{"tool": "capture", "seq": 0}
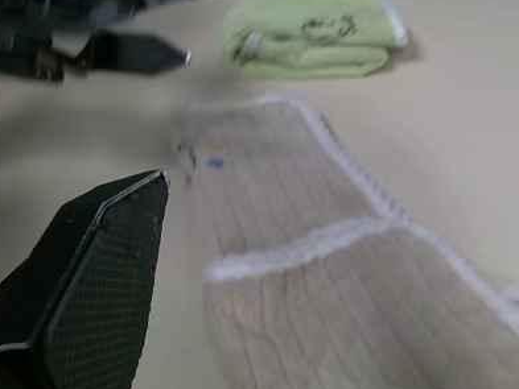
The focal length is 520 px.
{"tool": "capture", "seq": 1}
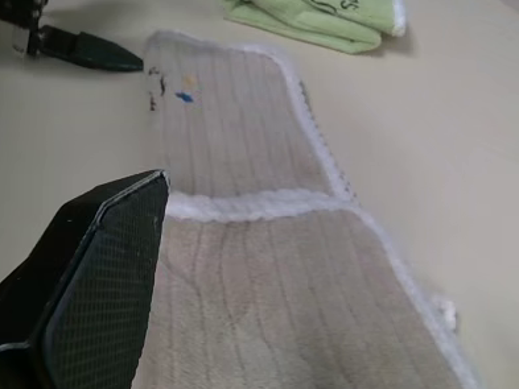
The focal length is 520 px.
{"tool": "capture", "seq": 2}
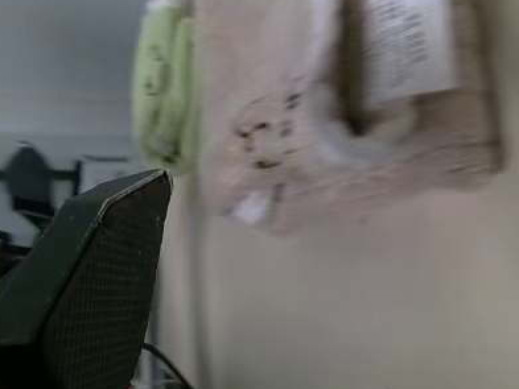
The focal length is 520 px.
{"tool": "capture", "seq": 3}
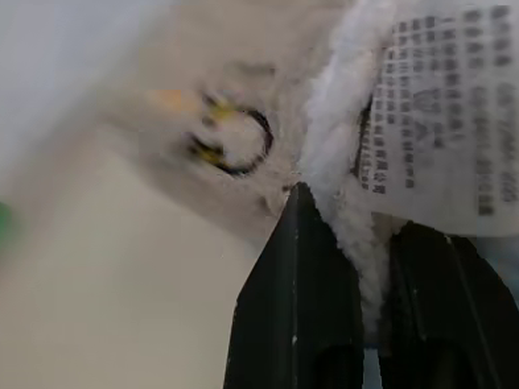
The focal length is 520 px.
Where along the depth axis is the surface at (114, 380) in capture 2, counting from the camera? around 7.5 cm
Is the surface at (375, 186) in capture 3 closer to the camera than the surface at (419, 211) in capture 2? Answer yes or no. yes
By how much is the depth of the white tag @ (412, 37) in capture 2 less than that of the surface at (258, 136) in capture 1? 21.8 cm
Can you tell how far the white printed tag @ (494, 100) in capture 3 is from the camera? around 6.2 cm
